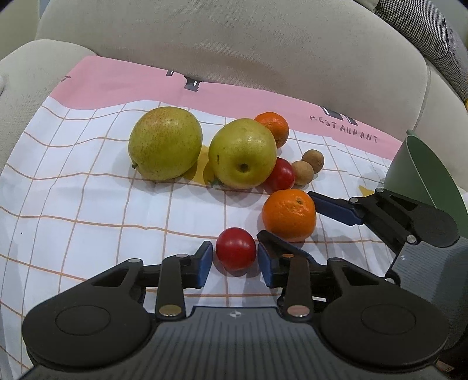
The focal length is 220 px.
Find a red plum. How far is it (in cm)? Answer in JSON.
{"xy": [235, 248], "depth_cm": 13.9}
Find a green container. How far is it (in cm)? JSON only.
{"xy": [421, 169], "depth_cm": 27.1}
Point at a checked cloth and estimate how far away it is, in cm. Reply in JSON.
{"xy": [88, 210], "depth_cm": 15.7}
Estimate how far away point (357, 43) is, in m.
0.309
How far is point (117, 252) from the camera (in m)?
0.144
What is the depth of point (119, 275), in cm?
8.3
